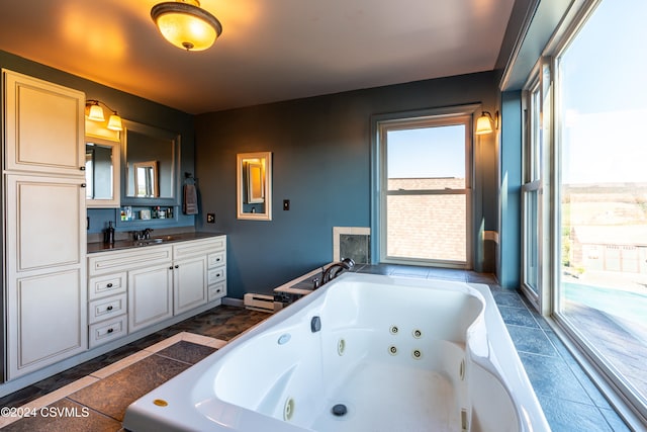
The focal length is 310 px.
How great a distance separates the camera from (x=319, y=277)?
267 cm

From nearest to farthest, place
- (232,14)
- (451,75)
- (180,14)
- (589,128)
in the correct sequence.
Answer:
1. (589,128)
2. (180,14)
3. (232,14)
4. (451,75)

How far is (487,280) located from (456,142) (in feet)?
4.03

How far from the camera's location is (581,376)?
1.04 m

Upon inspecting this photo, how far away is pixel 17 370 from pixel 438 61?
142 inches

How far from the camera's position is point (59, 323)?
2137mm

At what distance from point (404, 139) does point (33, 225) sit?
115 inches

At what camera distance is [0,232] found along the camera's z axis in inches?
74.4

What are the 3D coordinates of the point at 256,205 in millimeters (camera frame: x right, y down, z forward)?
(-775, -117, 3539)

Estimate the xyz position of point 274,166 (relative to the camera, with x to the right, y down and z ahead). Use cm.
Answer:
(-54, -55, 338)

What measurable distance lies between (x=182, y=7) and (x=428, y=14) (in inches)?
53.8

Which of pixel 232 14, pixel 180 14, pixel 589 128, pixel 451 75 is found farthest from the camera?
pixel 451 75

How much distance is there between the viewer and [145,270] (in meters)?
2.74

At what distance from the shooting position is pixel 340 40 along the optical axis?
2.12 metres

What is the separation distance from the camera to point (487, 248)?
2.56 metres

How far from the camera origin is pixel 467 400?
133cm

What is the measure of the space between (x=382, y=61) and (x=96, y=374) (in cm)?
257

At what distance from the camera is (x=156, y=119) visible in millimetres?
3398

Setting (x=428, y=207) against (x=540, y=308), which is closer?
(x=540, y=308)

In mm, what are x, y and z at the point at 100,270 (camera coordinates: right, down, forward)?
(-1746, 428, 2404)

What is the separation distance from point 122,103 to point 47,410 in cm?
291

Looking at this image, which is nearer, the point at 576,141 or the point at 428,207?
the point at 576,141

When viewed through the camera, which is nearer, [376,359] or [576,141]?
[576,141]
